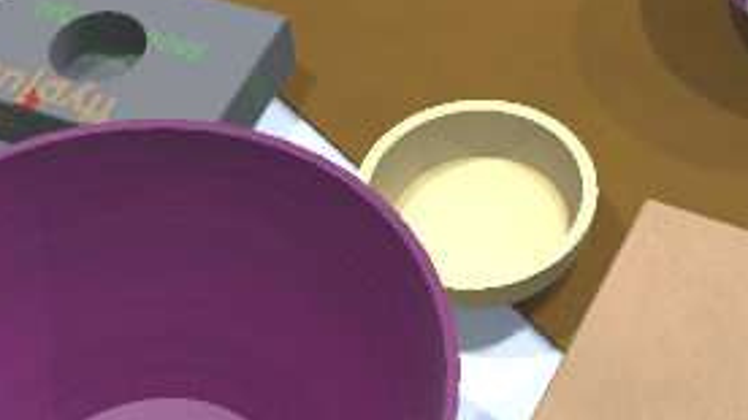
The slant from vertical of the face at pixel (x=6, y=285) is 37 degrees.
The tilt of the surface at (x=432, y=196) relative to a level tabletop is 0 degrees.
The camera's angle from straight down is 40 degrees.
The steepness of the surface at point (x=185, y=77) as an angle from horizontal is 0 degrees.
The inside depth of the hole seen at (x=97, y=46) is 12mm.
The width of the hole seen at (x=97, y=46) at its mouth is 24mm.
